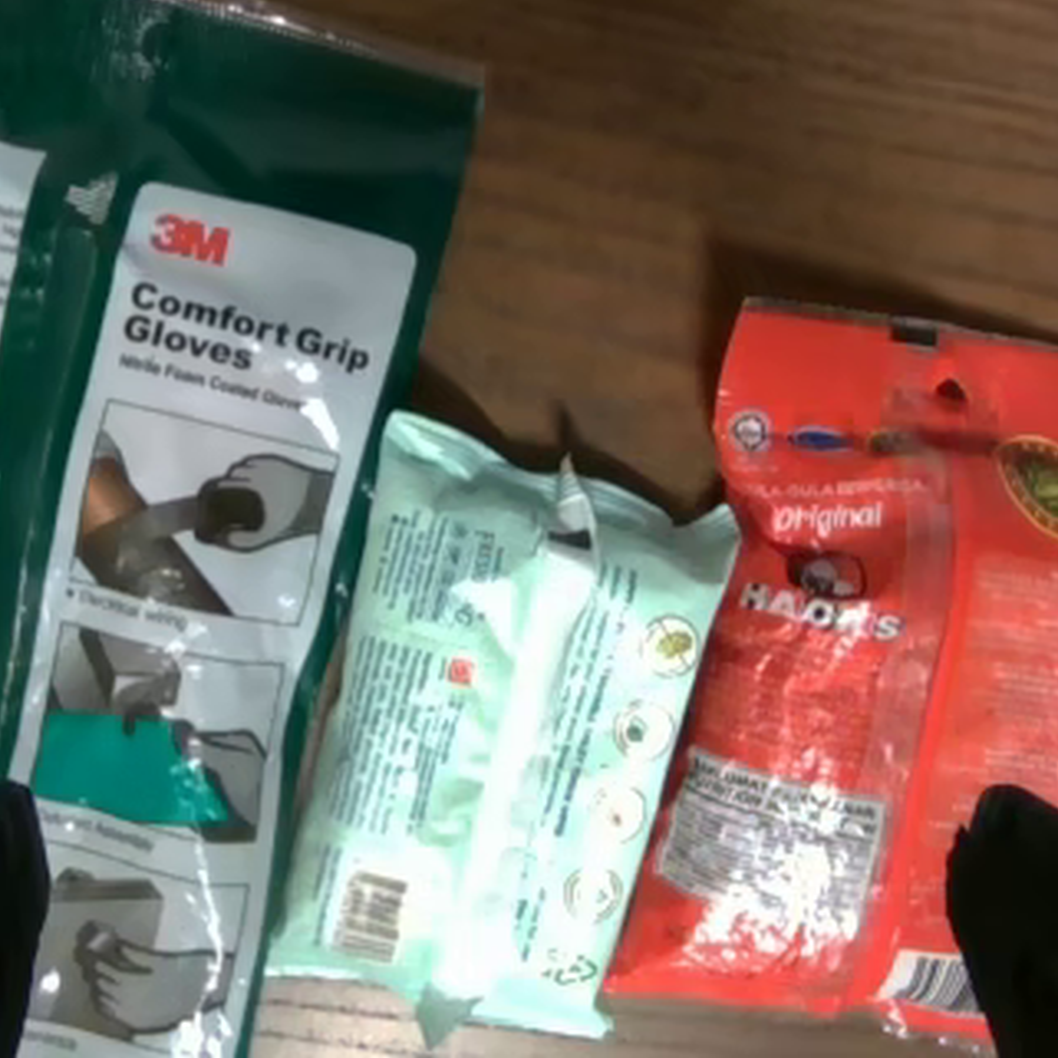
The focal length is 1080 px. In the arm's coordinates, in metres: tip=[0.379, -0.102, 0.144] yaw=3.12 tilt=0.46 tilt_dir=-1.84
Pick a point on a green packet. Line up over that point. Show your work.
Green packet: pixel (538, 591)
Where the gripper would land: (411, 620)
Gap right in the image ≈ 0.026 m
Gap up in the image ≈ 0.007 m
Image right, in the arm's axes = (cos(yaw), sin(yaw)) = (cos(3.12), sin(3.12)) = (-1.000, 0.022)
Image up, in the arm's axes = (-sin(yaw), cos(yaw)) = (-0.022, -1.000)
Move = gap right * image right + gap up * image up = 0.026 * (-1.000, 0.022) + 0.007 * (-0.022, -1.000) = (-0.026, -0.006) m
Goal = tip + move = (0.379, -0.102) + (-0.026, -0.006) = (0.353, -0.108) m
Distance to move = sqrt((-0.026)^2 + (-0.006)^2) = 0.027 m
Lined up before the move (within 0.02 m)? 0.027 >= 0.02, so no
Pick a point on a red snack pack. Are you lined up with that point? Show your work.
Red snack pack: pixel (940, 453)
Where the gripper would land: (411, 620)
Gap right in the image ≈ 0.113 m
Gap up in the image ≈ 0.036 m
Image right, in the arm's axes = (cos(yaw), sin(yaw)) = (cos(3.12), sin(3.12)) = (-1.000, 0.022)
Image up, in the arm's axes = (-sin(yaw), cos(yaw)) = (-0.022, -1.000)
Move = gap right * image right + gap up * image up = 0.113 * (-1.000, 0.022) + 0.036 * (-0.022, -1.000) = (-0.114, -0.034) m
Goal = tip + move = (0.379, -0.102) + (-0.114, -0.034) = (0.265, -0.136) m
Distance to move = sqrt((-0.114)^2 + (-0.034)^2) = 0.119 m
Lined up (within 0.02 m)? 0.119 >= 0.02, so no
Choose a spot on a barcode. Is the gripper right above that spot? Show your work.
Barcode: pixel (370, 911)
Where the gripper would land: (411, 620)
Gap right in the image ≈ -0.009 m
Gap up in the image ≈ -0.064 m
Image right, in the arm's axes = (cos(yaw), sin(yaw)) = (cos(3.12), sin(3.12)) = (-1.000, 0.022)
Image up, in the arm's axes = (-sin(yaw), cos(yaw)) = (-0.022, -1.000)
Move = gap right * image right + gap up * image up = -0.009 * (-1.000, 0.022) + (-0.064) * (-0.022, -1.000) = (0.010, 0.064) m
Goal = tip + move = (0.379, -0.102) + (0.010, 0.064) = (0.389, -0.038) m
Distance to move = sqrt(0.010^2 + 0.064^2) = 0.065 m
Lined up (within 0.02 m)? 0.065 >= 0.02, so no
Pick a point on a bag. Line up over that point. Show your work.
Bag: pixel (130, 179)
Where the gripper would land: (411, 620)
Gap right in the image ≈ -0.061 m
Gap up in the image ≈ 0.092 m
Image right, in the arm's axes = (cos(yaw), sin(yaw)) = (cos(3.12), sin(3.12)) = (-1.000, 0.022)
Image up, in the arm's axes = (-sin(yaw), cos(yaw)) = (-0.022, -1.000)
Move = gap right * image right + gap up * image up = -0.061 * (-1.000, 0.022) + 0.092 * (-0.022, -1.000) = (0.059, -0.093) m
Goal = tip + move = (0.379, -0.102) + (0.059, -0.093) = (0.438, -0.195) m
Distance to move = sqrt(0.059^2 + (-0.093)^2) = 0.110 m
Lined up before the move (within 0.02 m)? 0.110 >= 0.02, so no
